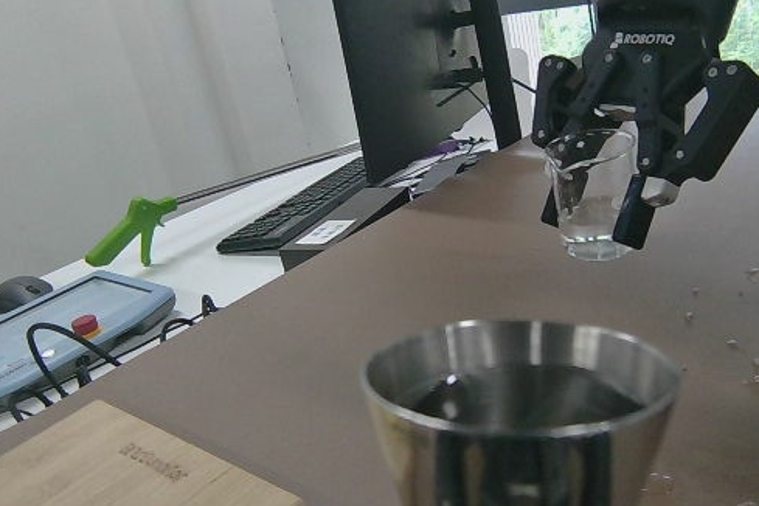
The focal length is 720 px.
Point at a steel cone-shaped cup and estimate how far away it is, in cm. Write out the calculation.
Pixel: (474, 454)
Endpoints: (385, 457), (652, 457)
Span in pixels = 652 - 385 = 267 px
Real span ≈ 5.2 cm
Depth = focal length × real span / span in pixels = 720 × 5.2 / 267 = 14.0 cm
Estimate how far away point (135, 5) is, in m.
2.479
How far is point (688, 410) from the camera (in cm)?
43.7
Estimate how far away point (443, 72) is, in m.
1.054
